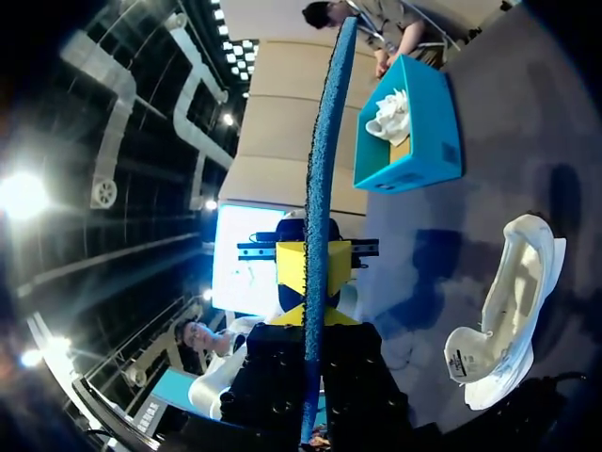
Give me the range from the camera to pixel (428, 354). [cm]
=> 34.0 cm.
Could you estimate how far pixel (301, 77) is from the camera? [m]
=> 1.886 m.
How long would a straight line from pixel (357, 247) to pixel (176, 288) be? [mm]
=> 6136 mm.
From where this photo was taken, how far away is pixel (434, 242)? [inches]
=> 16.3 in.
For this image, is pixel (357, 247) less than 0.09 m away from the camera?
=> No.
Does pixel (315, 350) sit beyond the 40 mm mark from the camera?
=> Yes.
